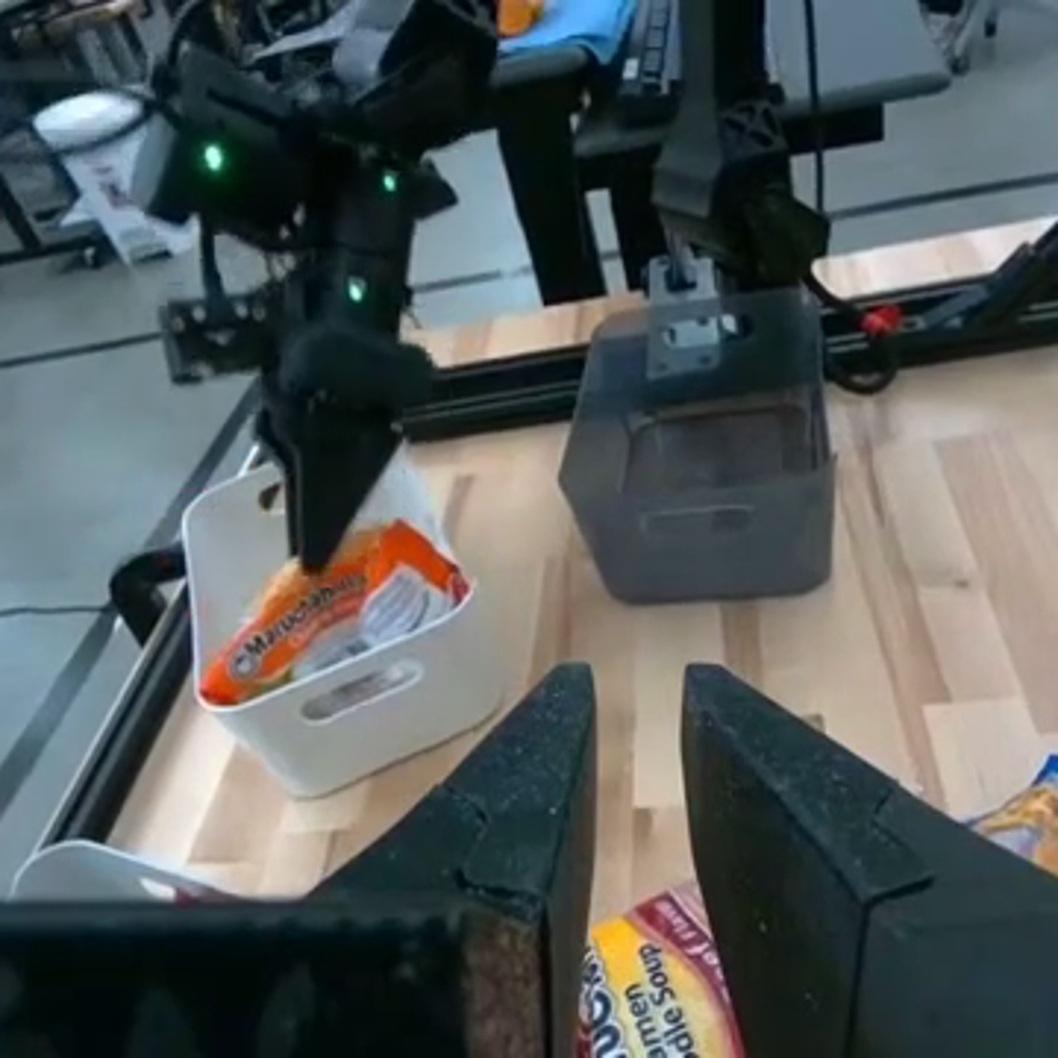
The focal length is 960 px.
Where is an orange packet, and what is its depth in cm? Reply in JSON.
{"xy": [389, 586], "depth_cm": 44.4}
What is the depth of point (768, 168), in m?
0.547
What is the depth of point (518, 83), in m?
0.906
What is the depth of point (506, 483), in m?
0.630
